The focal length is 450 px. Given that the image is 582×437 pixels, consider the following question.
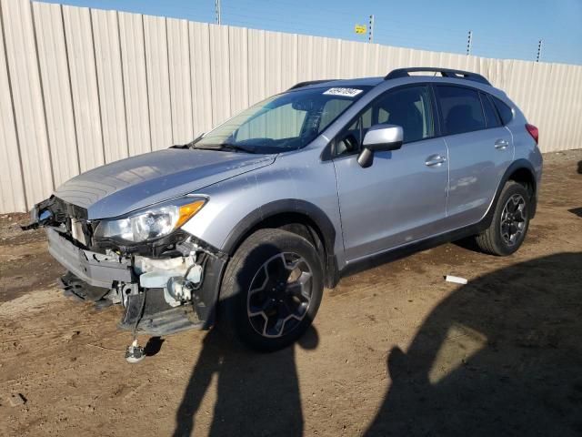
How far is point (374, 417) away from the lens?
2.35 metres

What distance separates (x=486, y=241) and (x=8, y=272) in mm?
4807

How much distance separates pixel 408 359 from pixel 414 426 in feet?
2.09

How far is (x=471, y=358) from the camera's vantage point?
9.36 ft

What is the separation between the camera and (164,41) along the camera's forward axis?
6.79 m

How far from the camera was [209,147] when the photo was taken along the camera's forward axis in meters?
3.68

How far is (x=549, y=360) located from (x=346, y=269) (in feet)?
4.61

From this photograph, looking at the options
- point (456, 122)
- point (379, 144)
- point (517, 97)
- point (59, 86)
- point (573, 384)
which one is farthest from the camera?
point (517, 97)

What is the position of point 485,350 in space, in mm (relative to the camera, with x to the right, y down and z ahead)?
(1276, 864, 2945)

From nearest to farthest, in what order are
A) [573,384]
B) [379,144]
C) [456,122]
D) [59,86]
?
[573,384] → [379,144] → [456,122] → [59,86]

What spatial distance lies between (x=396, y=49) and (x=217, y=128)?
7.20 metres

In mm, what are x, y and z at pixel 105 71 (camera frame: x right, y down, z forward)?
(-2642, -2097, 6398)

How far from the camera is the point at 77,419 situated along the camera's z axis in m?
2.38

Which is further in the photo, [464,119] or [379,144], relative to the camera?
[464,119]

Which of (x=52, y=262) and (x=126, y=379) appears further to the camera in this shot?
(x=52, y=262)

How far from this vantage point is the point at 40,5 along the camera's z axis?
588cm

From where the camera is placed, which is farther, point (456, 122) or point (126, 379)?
point (456, 122)

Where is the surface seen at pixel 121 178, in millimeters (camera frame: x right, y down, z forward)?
(-1109, -259, 2930)

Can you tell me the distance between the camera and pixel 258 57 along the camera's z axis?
778 centimetres

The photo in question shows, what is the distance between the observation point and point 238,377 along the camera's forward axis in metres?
2.72

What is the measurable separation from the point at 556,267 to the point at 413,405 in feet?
9.39

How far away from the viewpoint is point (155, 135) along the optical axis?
6.97 meters

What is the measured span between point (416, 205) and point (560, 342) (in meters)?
1.36
